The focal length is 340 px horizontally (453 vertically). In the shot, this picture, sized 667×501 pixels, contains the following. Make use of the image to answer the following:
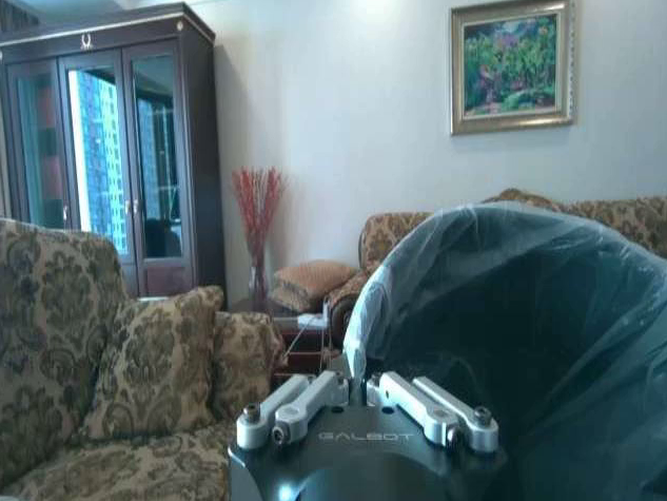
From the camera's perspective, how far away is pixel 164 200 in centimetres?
251.3

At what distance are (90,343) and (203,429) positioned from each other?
510 mm

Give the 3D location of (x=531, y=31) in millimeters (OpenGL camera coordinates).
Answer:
(1380, 1146, -2359)

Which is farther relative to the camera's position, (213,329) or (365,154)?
(365,154)

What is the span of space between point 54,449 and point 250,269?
1600 mm

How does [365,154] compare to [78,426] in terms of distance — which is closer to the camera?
[78,426]

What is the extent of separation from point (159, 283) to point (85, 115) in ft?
3.651

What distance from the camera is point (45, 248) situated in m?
1.188

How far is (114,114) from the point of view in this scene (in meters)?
2.525

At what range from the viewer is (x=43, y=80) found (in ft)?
8.585

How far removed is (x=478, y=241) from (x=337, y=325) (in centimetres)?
155.9

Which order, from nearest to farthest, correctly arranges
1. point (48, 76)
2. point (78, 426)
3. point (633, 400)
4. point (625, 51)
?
1. point (633, 400)
2. point (78, 426)
3. point (625, 51)
4. point (48, 76)

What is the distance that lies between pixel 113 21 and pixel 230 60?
800 mm

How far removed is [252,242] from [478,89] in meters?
1.859

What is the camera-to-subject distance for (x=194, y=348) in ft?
3.979

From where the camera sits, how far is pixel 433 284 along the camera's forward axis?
0.239 metres

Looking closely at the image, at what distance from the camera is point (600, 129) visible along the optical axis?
7.675 feet

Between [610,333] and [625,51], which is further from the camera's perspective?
[625,51]

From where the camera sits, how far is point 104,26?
95.34 inches

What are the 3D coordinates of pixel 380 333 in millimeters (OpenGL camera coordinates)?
(29, -39, -213)

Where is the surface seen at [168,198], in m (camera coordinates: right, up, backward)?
(-1.215, 0.285, -2.509)

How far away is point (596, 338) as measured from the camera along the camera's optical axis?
223mm

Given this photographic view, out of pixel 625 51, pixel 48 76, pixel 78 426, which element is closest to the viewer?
pixel 78 426
